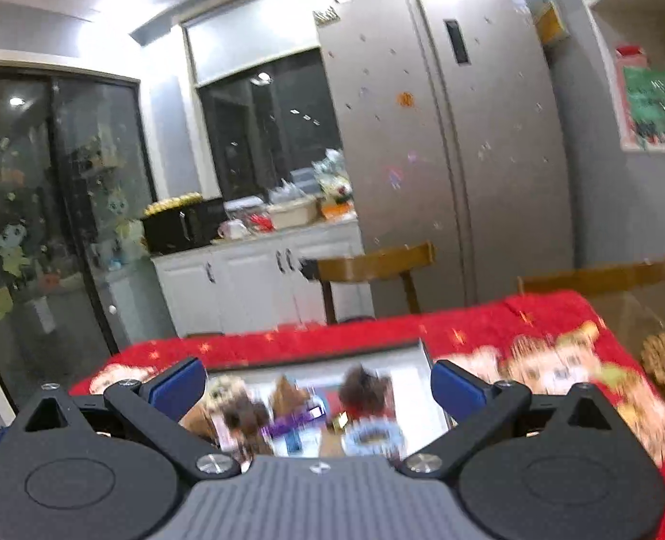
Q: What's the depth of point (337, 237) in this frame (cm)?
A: It's roughly 180 cm from the lens.
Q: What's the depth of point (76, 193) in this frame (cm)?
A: It's roughly 161 cm from the lens.
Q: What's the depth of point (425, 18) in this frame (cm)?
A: It's roughly 112 cm from the lens.
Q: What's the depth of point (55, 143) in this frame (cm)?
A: It's roughly 143 cm from the lens.
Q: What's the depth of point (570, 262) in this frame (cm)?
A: It's roughly 126 cm from the lens.
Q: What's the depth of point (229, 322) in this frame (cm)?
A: It's roughly 207 cm from the lens.
